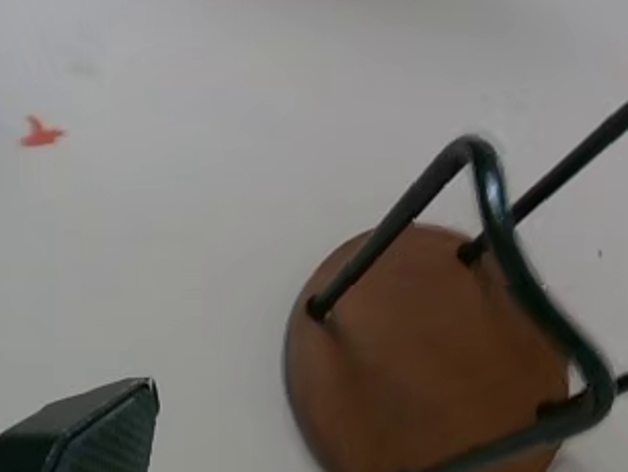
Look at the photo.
Operator: Is the point at 288,440 more in the foreground than the point at 60,425? True or false?
Robot: false
Operator: How much distance lies between the point at 118,397 and the point at 288,440, point to point (centimetres)? Reply in plain English.
Robot: 16.3 centimeters
Operator: From where this photo was taken, how far away is the point at 37,124 (centimetres)? Reply in plain English.
Robot: I'd say 26.4 centimeters.
